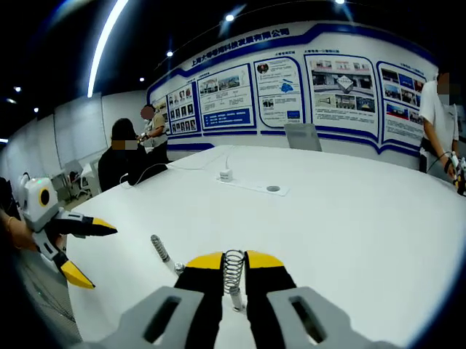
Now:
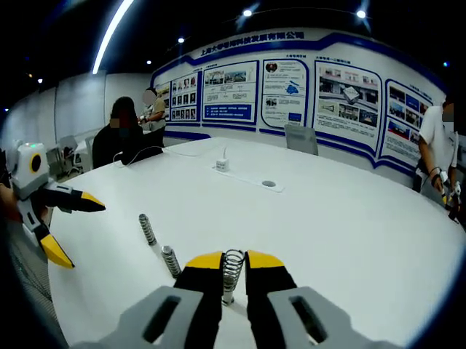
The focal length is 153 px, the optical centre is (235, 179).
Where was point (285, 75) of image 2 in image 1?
[277, 75]
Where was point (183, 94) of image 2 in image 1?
[180, 107]
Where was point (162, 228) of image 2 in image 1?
[173, 245]
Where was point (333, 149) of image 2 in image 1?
[335, 141]
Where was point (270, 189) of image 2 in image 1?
[274, 194]
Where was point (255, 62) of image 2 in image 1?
[245, 65]
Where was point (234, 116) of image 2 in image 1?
[234, 122]
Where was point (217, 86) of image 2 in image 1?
[212, 95]
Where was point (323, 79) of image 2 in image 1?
[315, 72]
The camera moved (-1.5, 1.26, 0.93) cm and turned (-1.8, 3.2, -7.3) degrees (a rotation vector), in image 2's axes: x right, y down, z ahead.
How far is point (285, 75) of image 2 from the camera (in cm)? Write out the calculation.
In image 1: (277, 75)
Lens distortion: too large to triangulate
Estimated depth ≈ 169.7 cm
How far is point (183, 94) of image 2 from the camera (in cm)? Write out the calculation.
In image 1: (180, 107)
Lens distortion: too large to triangulate
Estimated depth ≈ 293.3 cm
